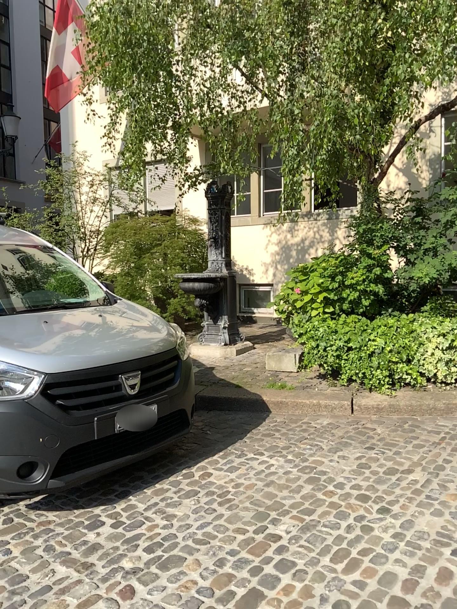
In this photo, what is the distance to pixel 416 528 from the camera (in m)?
2.44

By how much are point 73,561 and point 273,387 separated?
2.93m

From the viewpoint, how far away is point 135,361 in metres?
2.97

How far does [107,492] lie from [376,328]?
111 inches

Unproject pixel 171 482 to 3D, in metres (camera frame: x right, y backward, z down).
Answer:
(-0.35, -3.04, 1.08)

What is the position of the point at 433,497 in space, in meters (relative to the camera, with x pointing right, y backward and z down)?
(1.10, -2.73, 1.05)

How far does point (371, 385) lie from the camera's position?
15.2ft

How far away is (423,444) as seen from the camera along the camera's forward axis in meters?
3.45

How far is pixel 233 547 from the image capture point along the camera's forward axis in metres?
2.35

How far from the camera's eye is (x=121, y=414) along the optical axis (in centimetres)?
285

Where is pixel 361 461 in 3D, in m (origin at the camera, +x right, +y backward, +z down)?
(0.84, -3.24, 1.01)

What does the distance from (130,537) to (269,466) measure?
107cm

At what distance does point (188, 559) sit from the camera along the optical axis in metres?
2.27

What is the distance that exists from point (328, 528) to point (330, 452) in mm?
960

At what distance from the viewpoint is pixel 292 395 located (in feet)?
15.5

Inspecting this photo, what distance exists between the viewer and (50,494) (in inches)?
114
